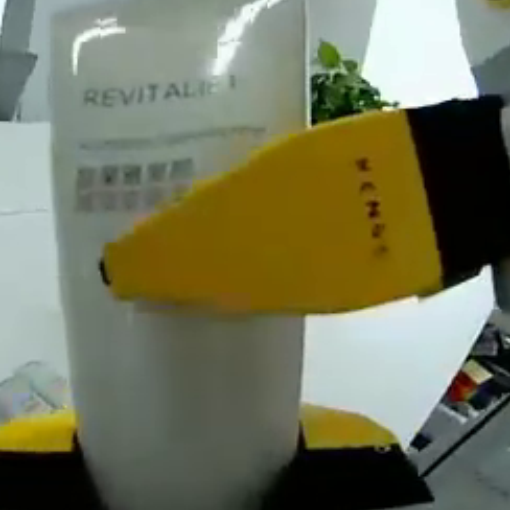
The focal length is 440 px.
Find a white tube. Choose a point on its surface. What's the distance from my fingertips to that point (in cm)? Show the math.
Where the fingertips would meet: at (183, 379), depth ≈ 12.4 cm
White tube: at (172, 78), depth ≈ 7.2 cm
Ahead = object depth − fingertip depth = 7.2 − 12.4 = -5.2 cm
Right of the fingertips ≈ -0.1 cm
Down from the fingertips ≈ -7.2 cm
Distance = √(ahead² + right² + down²) = √((-5.2)² + (-0.1)² + (-7.2)²) = 8.9 cm
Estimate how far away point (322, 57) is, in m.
1.151
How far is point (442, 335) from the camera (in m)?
0.492
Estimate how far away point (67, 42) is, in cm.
7.7
